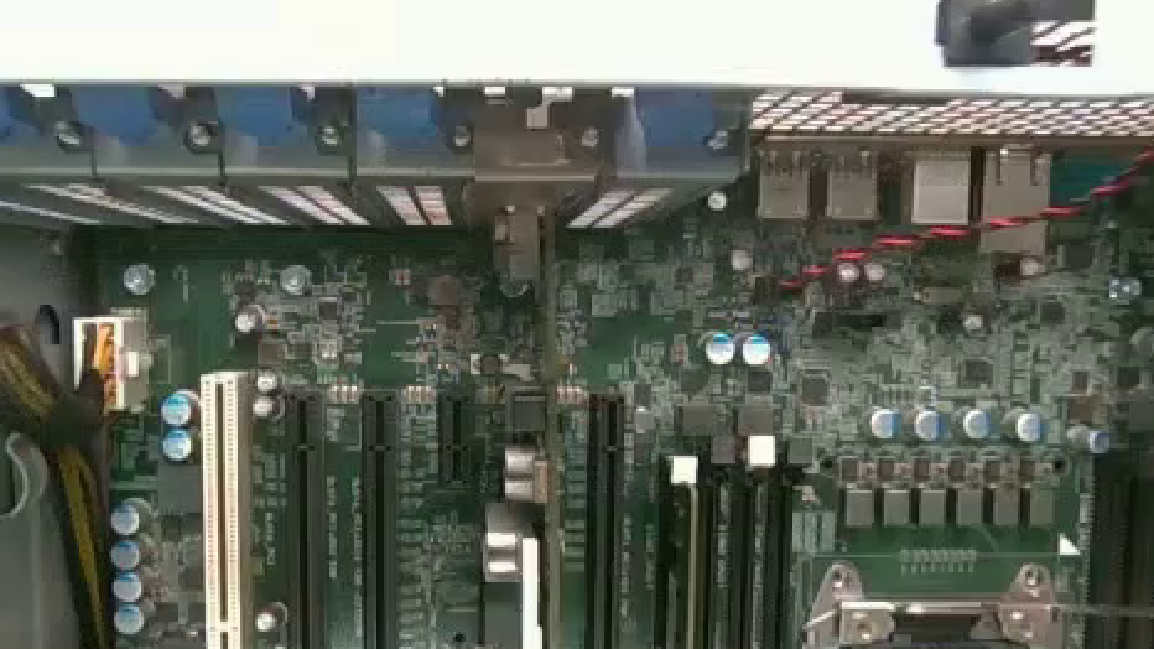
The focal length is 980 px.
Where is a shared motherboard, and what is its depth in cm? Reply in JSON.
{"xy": [744, 434], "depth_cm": 26.5}
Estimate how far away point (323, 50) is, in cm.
11.2
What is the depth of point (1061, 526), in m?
0.275
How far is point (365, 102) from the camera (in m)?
0.139
